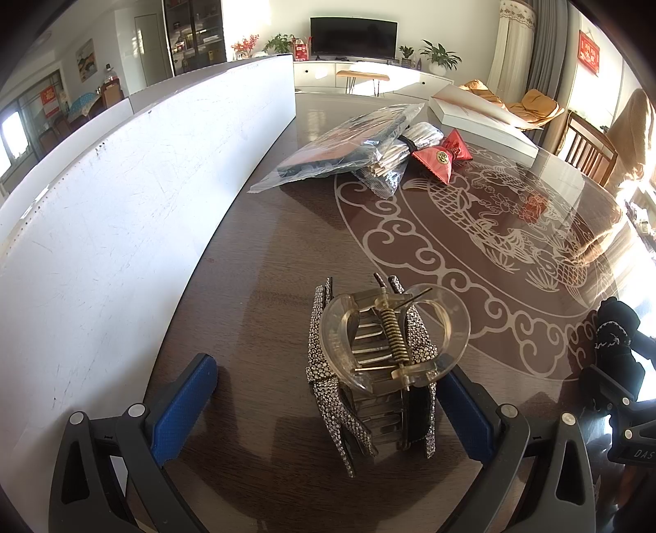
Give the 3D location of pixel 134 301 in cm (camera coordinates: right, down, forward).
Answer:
(-10.0, 1.0, 11.0)

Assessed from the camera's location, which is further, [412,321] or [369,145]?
[369,145]

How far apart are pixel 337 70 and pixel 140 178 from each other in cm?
298.3

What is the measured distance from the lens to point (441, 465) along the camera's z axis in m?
0.097

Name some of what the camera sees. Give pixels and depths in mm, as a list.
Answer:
- white board (123, 197): 90 mm

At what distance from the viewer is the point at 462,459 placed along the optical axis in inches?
3.82

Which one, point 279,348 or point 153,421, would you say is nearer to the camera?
point 153,421

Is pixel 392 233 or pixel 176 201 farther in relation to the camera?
pixel 392 233

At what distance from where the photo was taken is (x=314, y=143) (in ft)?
0.826

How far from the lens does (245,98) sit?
0.593 feet

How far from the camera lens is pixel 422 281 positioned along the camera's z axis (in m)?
0.163

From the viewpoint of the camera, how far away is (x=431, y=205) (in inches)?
8.35

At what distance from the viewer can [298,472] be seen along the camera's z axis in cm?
9.9

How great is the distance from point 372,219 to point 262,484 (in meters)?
0.197

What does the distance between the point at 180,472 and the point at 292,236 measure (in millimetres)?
175

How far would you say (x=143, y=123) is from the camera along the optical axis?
86 mm

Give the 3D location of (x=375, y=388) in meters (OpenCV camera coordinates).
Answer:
(0.020, 0.038, 0.085)

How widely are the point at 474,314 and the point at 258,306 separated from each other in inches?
5.62
